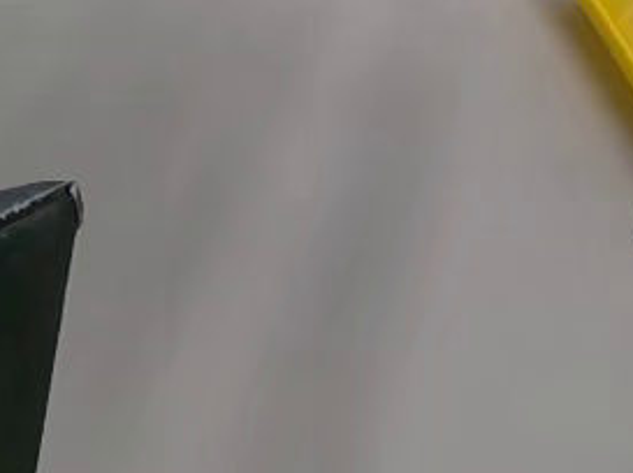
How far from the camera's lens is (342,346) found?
24.7 cm

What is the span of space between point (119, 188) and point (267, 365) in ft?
0.251

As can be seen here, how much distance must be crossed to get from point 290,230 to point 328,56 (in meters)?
0.081

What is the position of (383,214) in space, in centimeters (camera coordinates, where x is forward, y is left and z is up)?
(27.7, -2.0, 0.7)

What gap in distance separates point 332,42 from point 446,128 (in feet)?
0.186

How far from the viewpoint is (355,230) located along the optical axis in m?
0.273

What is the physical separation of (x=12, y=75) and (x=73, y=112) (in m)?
0.030

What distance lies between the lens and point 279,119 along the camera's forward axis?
0.301 m

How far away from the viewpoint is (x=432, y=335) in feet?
0.823

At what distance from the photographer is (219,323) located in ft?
0.817

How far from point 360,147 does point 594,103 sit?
0.278 ft

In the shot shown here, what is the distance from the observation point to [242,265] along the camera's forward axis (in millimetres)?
262

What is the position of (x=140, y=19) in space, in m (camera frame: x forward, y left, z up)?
(0.330, 0.065, 0.080)

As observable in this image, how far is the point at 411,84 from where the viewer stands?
1.030 ft

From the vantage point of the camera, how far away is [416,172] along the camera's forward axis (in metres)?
0.288

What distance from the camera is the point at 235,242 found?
10.53 inches

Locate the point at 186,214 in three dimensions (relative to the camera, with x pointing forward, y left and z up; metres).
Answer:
(0.273, 0.039, 0.007)
